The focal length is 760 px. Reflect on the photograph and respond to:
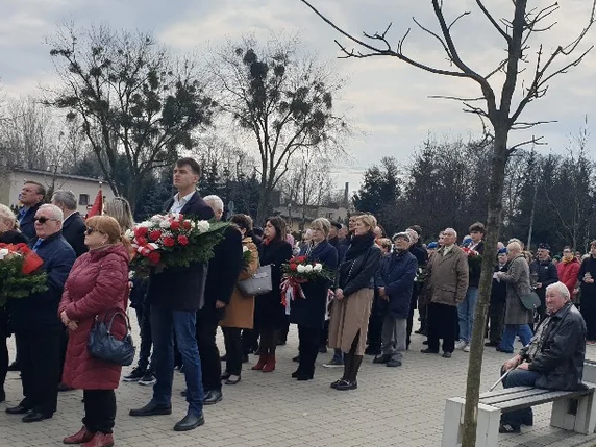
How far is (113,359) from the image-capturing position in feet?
19.3

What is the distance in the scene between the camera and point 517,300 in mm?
12363

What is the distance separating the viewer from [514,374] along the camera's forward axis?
760 centimetres

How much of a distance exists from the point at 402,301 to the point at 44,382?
6.01 meters

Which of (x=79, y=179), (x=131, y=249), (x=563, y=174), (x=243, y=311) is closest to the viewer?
(x=131, y=249)

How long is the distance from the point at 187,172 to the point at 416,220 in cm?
4165

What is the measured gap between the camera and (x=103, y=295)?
595 centimetres

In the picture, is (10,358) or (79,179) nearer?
(10,358)

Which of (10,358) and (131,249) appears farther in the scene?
(10,358)

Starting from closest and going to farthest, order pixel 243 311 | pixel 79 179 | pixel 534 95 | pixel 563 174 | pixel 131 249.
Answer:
1. pixel 534 95
2. pixel 131 249
3. pixel 243 311
4. pixel 563 174
5. pixel 79 179

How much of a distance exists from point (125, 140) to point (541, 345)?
120 feet

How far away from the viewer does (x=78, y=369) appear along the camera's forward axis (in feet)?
19.5

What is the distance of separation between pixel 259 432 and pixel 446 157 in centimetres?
4967

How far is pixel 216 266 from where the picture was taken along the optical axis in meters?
7.51

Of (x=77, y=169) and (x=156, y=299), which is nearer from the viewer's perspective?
(x=156, y=299)

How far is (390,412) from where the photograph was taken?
8038mm

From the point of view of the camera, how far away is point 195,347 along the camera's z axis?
6827mm

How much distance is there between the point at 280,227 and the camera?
9.96 m

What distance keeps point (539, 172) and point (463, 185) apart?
27.0ft

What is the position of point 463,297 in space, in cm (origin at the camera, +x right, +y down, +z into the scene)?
(262, 117, 1192)

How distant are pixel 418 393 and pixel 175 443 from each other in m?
3.84

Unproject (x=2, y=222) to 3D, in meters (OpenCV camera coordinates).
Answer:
(-2.80, 0.00, 7.45)

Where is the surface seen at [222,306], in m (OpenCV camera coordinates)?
(-0.75, 0.83, 7.56)
